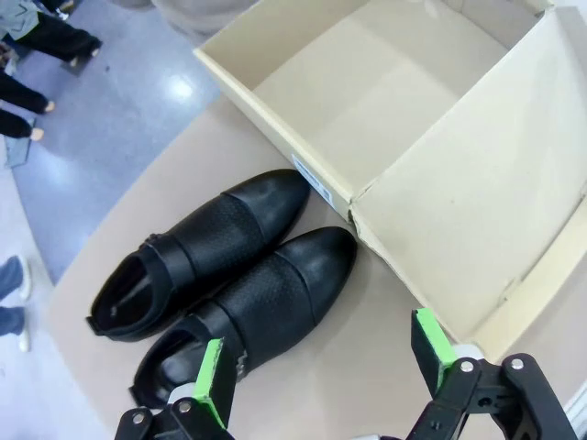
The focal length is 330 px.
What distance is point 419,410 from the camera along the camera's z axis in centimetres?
31.5

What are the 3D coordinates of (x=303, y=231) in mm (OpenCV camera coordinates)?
(8, 6, 361)

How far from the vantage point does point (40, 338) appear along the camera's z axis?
55.97 inches

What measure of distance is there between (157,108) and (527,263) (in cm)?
165.4

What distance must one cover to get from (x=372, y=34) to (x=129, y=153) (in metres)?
1.470

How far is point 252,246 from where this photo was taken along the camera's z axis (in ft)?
1.063

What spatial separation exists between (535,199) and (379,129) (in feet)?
0.616

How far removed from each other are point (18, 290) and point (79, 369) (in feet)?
5.488

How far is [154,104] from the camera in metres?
1.512

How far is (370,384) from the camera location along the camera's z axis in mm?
330

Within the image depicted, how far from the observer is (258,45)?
0.331 metres

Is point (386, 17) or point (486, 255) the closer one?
point (486, 255)

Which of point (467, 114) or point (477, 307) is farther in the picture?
point (477, 307)

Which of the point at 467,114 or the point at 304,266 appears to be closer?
the point at 467,114

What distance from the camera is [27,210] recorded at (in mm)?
1660

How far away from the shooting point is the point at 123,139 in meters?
1.529

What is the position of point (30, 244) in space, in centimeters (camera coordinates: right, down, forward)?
(-162.8, 11.3, 158.5)
